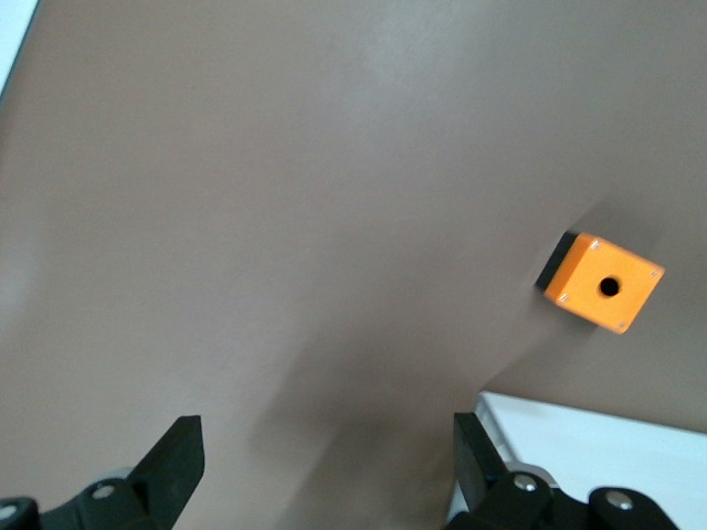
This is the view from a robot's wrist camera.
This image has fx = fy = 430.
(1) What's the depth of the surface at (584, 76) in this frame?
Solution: 42.9 cm.
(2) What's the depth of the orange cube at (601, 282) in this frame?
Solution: 42.4 cm.
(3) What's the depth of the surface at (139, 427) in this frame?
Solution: 53.9 cm.
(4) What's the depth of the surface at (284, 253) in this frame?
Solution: 48.3 cm.
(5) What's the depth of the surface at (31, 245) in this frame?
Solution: 49.4 cm.
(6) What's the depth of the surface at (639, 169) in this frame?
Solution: 44.6 cm.
